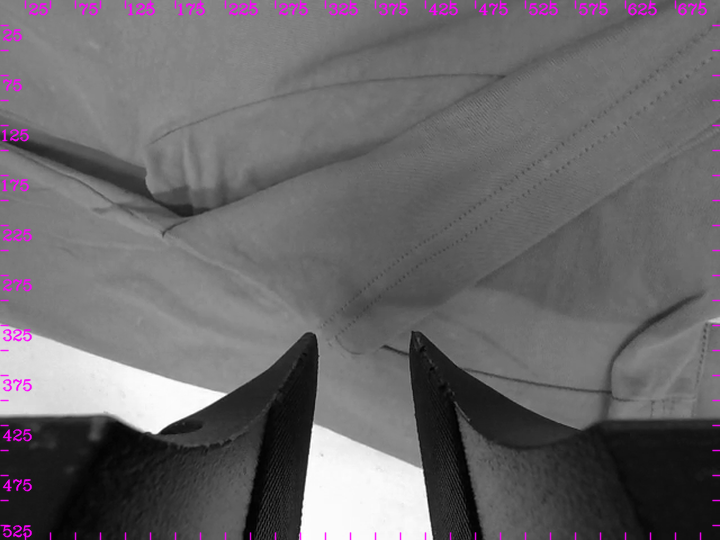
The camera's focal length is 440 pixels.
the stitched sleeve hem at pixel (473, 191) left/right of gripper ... right
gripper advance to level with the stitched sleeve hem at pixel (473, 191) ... 4 cm
